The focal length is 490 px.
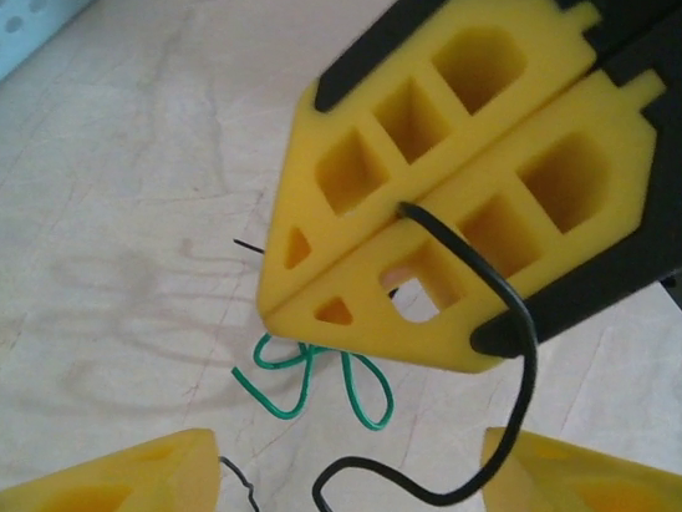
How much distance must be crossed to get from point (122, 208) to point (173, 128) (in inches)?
1.88

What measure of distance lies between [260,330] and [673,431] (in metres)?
0.212

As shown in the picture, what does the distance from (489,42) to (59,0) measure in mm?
246

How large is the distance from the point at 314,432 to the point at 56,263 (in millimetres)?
139

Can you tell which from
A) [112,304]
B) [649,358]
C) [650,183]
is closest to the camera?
[650,183]

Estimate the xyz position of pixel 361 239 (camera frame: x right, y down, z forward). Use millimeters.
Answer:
(3, -2, 73)

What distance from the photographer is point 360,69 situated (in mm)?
74

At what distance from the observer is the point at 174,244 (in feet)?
0.756

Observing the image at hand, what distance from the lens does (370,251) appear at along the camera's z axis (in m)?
0.073

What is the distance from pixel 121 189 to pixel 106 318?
0.061 meters

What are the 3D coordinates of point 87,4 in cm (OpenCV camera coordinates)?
(-13.0, -13.0, 25.4)

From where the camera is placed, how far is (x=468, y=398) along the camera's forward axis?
0.230 meters

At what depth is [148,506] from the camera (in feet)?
0.207

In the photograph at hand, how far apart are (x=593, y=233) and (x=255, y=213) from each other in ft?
0.638

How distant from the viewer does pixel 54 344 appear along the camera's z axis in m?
0.212

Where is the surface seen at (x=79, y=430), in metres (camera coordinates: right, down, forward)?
(-0.111, 0.074, 0.204)

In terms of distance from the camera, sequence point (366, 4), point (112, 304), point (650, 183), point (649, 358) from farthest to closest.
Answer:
point (366, 4)
point (649, 358)
point (112, 304)
point (650, 183)

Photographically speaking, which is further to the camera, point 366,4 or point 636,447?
point 366,4

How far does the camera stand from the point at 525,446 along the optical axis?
80 mm

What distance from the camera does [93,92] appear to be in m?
0.245

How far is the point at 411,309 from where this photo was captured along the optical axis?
0.238 meters

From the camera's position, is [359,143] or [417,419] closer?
[359,143]

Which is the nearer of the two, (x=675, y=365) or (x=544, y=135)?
(x=544, y=135)
